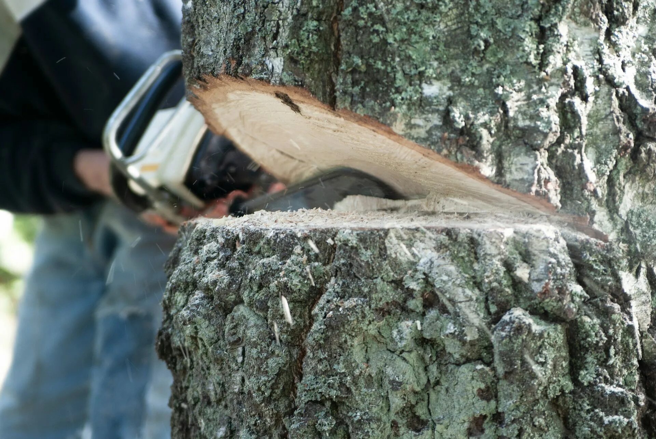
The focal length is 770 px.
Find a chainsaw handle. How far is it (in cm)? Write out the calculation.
Pixel: (135, 128)
Edge pixels: (128, 206), (163, 54)
Size in the image = √((163 − 128)² + (206 − 54)²) = 156 px
Physical size ≈ 19.4 cm
Depth = focal length × physical size ÷ size in the image = 770 × 19.4 ÷ 156 = 95.8 cm
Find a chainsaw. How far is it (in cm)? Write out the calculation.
Pixel: (203, 158)
Edge pixels: (106, 126), (399, 197)
Size in the image = √((399 − 106)² + (197 − 126)²) = 301 px
Physical size ≈ 36.6 cm
Depth = focal length × physical size ÷ size in the image = 770 × 36.6 ÷ 301 = 93.6 cm
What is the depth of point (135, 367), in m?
1.14
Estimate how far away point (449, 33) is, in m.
0.61
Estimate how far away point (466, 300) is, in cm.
59.7
